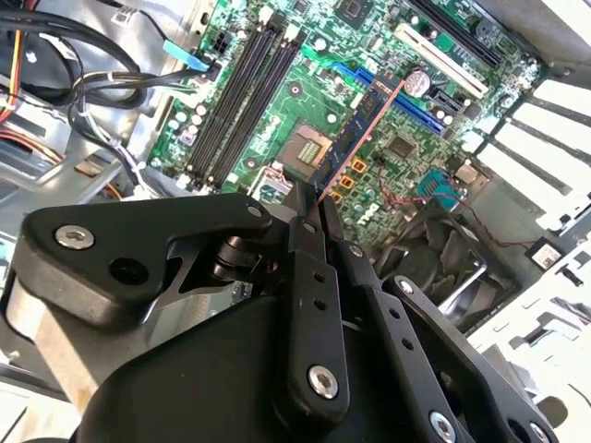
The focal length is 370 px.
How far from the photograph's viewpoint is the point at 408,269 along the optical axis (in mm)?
276

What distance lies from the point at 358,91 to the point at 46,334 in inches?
11.09

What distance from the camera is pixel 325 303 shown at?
0.083 meters

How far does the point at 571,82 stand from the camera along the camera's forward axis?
0.877 feet

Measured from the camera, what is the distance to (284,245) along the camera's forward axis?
0.109 m

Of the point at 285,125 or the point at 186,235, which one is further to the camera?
the point at 285,125

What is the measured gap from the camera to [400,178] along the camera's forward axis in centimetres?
33.8

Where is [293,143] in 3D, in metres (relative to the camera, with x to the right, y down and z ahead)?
(-0.001, -0.067, 0.318)

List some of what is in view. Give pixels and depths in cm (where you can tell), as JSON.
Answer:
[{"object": "ram", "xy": [359, 138]}, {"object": "motherboard", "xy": [304, 87], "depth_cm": 29.6}]

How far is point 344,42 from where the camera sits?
0.917 feet

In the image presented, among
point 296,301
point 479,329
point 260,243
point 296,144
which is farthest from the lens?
point 296,144

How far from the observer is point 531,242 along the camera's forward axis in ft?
0.734

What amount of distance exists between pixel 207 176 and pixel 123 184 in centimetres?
7.7

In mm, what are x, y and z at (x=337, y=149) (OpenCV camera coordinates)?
(19, -31, 157)

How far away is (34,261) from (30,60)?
292 mm

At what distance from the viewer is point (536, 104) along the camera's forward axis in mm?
287

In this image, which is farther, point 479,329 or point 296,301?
point 479,329

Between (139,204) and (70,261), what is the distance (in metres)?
0.026
